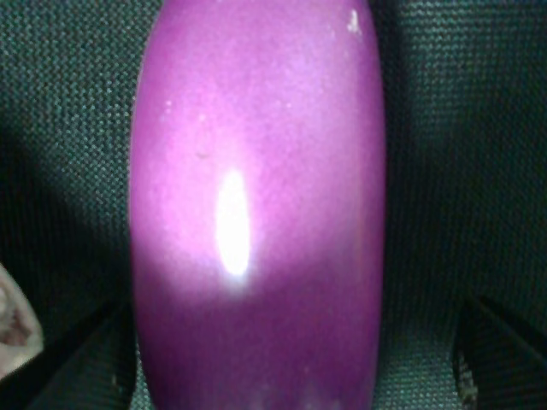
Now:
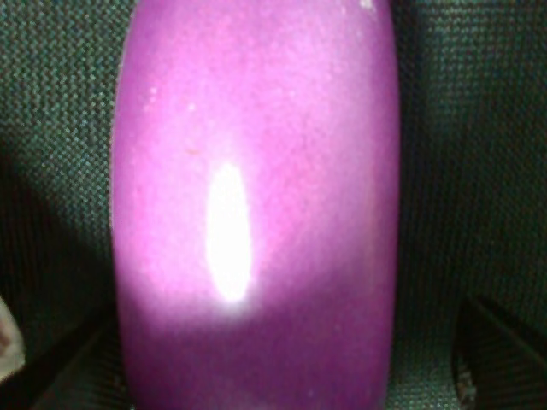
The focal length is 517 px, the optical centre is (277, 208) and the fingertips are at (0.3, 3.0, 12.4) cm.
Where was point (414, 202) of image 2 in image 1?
[401, 204]
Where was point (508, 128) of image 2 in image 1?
[486, 136]
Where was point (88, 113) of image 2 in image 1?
[104, 123]
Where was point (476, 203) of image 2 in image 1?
[459, 205]
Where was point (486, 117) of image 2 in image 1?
[467, 126]
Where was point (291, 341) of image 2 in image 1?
[289, 323]
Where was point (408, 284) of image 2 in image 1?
[398, 279]
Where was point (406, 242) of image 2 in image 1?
[395, 240]
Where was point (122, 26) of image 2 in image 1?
[136, 44]
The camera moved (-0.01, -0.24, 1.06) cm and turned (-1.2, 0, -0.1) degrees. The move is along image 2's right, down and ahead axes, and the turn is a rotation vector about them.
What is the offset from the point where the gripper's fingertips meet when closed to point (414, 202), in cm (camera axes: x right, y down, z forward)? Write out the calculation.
Match in image 1: (401, 204)
Lens distortion: small, but the parallax is too slight for a reliable depth
Depth ≈ 12.0 cm
Right of the camera = (x − centre x) × depth / focal length = (414 − 277) × 12.0 / 517 = 3.2 cm
Down from the camera = (y − centre y) × depth / focal length = (202 − 208) × 12.0 / 517 = -0.1 cm
Offset = (right, down, depth) − fingertips = (3.2, -0.1, 12.0) − (0.3, 3.0, 12.4) = (2.9, -3.1, -0.4) cm
Between the fingers? no
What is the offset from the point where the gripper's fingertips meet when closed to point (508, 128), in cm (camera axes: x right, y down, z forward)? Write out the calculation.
Match in image 1: (486, 136)
Lens distortion: small
With the camera's turn undone = (486, 136) rotated by (1.2, 0, 0.1) degrees = (487, 125)
Parallax in x = 487 − 508 = -21 px
Pixels from centre = 487 − 277 = 210 px
Depth = (focal length × move right − pixels from centre × move ahead) / parallax = (517 × (-0.01) − 210 × 1.06) / (-21) = (-5.17 − 222.6) / (-21) = -227.77 / (-21) = 10.8 cm
Right of the camera = (x − centre x) × depth / focal length = (508 − 277) × 10.8 / 517 = 4.8 cm
Down from the camera = (y − centre y) × depth / focal length = (128 − 208) × 10.8 / 517 = -1.7 cm
Offset = (right, down, depth) − fingertips = (4.8, -1.7, 10.8) − (0.3, 3.0, 12.4) = (4.5, -4.7, -1.6) cm
Between the fingers? no
